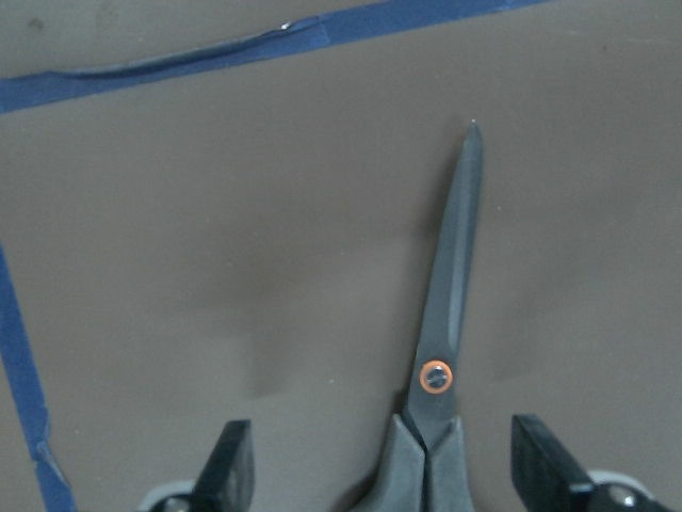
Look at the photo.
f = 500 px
### Estimate the true distance between the surface at (x=419, y=270) and the surface at (x=287, y=94).
70 mm

### I'd like to know the distance between the surface at (x=334, y=157) and the surface at (x=363, y=416).
87 mm

### For this image, determine the depth of the surface at (x=396, y=406).
167 mm

### How far do you reckon the surface at (x=113, y=91) is from the surface at (x=396, y=406)?
136 mm

